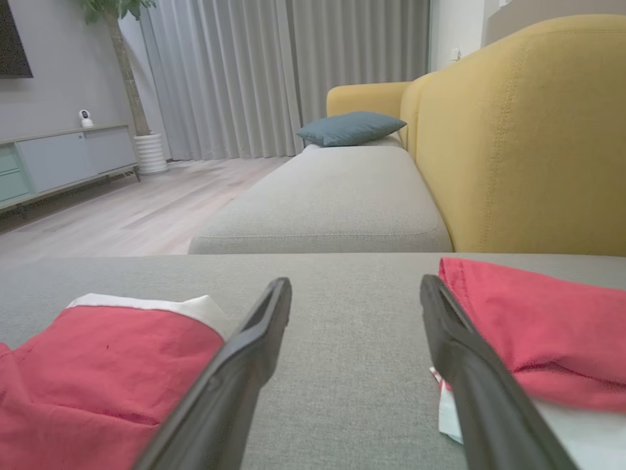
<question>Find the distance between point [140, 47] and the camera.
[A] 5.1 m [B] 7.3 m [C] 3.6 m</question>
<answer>[C] 3.6 m</answer>
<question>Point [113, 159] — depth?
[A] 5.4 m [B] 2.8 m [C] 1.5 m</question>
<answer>[B] 2.8 m</answer>
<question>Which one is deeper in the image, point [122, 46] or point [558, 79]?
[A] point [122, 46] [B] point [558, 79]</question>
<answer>[A] point [122, 46]</answer>
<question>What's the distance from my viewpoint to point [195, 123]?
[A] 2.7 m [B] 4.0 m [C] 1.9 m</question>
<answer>[B] 4.0 m</answer>
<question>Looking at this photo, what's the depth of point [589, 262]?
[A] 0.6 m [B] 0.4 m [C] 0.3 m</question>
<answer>[B] 0.4 m</answer>
